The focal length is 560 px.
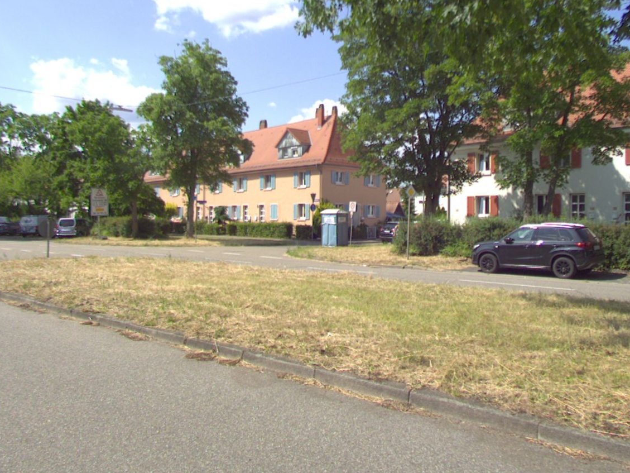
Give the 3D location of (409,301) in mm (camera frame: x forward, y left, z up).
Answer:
(9469, -1620, -1069)

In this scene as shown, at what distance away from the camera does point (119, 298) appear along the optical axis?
9743 millimetres

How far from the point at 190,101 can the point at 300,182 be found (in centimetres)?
1474

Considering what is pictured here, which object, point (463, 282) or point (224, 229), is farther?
point (224, 229)

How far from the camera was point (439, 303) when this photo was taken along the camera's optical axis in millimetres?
9328

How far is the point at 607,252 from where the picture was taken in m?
17.7

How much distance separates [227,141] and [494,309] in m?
30.4

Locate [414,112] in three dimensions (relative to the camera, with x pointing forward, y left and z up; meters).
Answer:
(24.71, -4.53, 5.44)

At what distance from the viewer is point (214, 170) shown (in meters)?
37.6

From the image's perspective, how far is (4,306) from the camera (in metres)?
10.2

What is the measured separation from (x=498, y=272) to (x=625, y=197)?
15.1m

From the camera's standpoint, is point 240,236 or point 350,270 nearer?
point 350,270

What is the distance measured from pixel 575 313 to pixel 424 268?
12.5 meters

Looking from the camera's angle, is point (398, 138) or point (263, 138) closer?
point (398, 138)

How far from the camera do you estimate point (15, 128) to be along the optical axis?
74351mm

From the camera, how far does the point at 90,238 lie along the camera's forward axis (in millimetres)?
48806

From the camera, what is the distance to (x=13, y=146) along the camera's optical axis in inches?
2936

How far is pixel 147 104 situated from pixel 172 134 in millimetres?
2525

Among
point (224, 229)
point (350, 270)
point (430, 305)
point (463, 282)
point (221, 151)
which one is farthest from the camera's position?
point (224, 229)

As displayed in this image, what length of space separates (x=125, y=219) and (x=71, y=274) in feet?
122

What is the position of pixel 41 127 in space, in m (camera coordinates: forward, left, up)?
(77.71, 37.63, 14.64)

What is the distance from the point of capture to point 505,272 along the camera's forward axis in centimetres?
1794

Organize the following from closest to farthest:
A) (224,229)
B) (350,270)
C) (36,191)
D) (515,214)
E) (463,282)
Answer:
(463,282) → (350,270) → (515,214) → (224,229) → (36,191)
